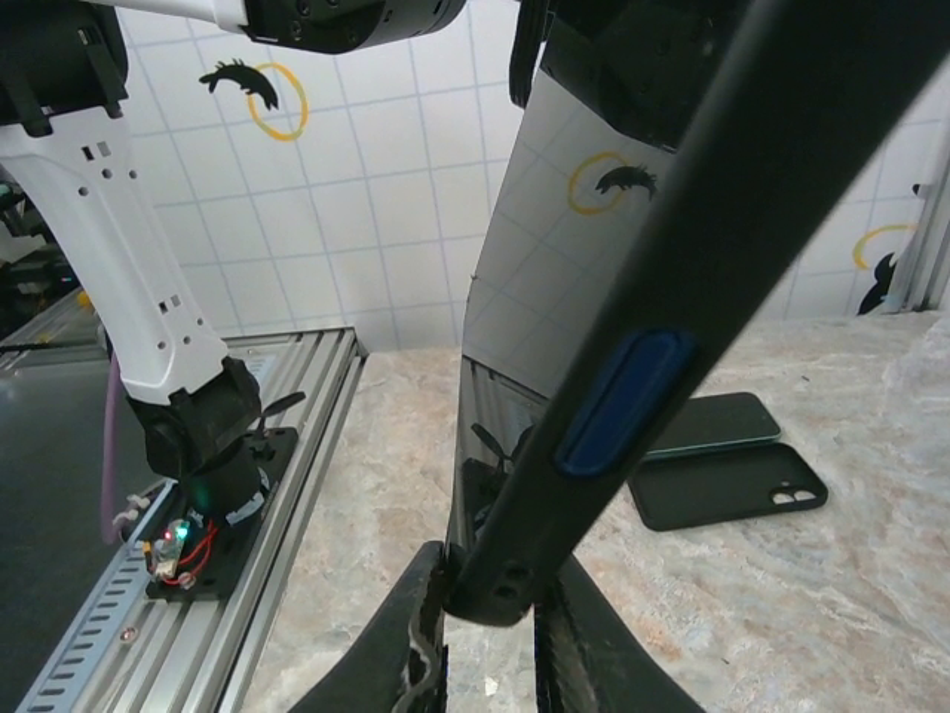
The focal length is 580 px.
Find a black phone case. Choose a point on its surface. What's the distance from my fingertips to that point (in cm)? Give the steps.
Where the fingertips would meet: at (493, 569), depth ≈ 9.5 cm
Black phone case: at (704, 489), depth ≈ 48.1 cm
Forward = object depth - fingertip depth = 48.1 - 9.5 = 38.6 cm
Right of the fingertips ≈ 18.4 cm
Down from the fingertips ≈ 7.5 cm
Straight-line distance = √(forward² + right² + down²) = √(38.6² + 18.4² + 7.5²) = 43.4 cm
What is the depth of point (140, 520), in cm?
53.0
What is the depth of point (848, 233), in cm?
70.5
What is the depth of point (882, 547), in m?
0.423
